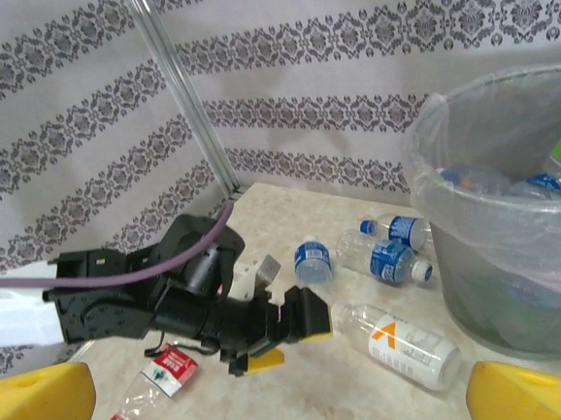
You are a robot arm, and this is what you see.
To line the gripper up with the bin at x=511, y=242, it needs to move 205 mm to the right.
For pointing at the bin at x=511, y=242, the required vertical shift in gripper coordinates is down.
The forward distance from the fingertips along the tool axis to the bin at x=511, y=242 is 228 mm.
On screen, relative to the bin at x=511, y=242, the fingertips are lower.
